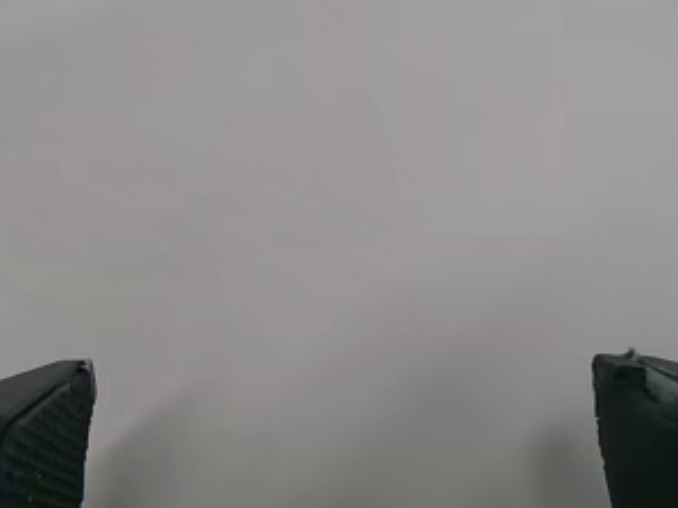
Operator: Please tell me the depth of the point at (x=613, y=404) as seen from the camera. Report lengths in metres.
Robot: 0.098 metres
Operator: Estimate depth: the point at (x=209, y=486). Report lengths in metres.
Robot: 0.120 metres
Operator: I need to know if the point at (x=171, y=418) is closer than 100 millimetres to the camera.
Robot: no
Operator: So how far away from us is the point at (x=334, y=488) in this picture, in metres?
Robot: 0.121 metres
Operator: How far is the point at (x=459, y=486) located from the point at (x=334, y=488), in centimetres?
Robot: 1.7 centimetres
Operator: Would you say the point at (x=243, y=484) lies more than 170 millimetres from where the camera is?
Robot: no
